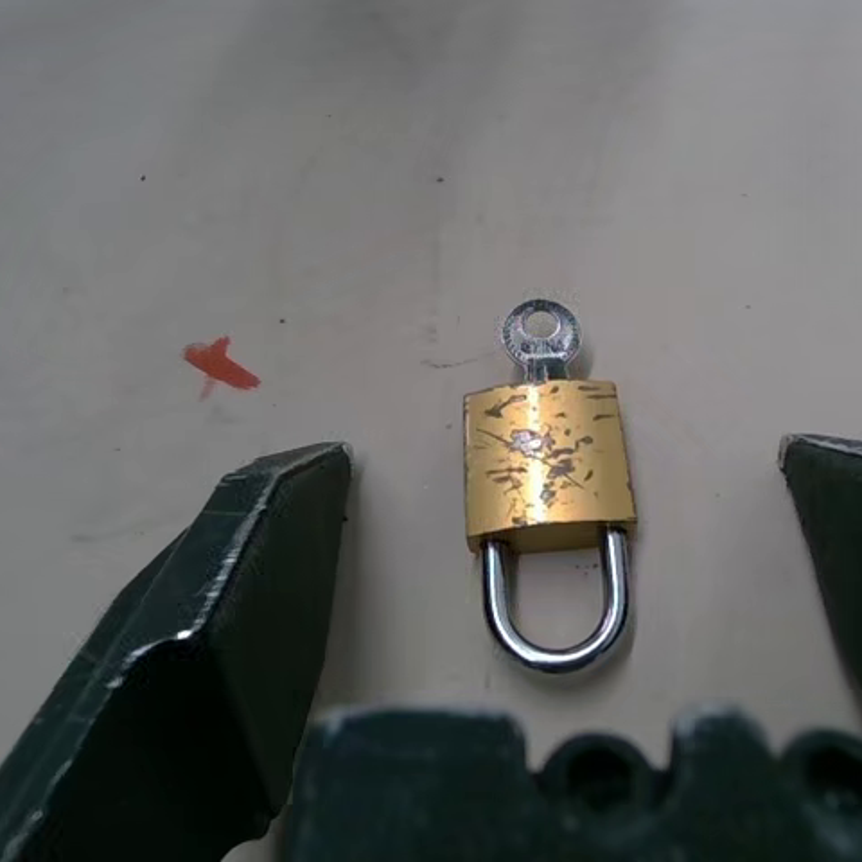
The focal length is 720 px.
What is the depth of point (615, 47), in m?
0.154
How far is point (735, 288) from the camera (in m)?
0.121
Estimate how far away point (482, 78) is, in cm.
15.3
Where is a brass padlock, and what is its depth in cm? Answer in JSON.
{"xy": [548, 474], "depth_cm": 9.6}
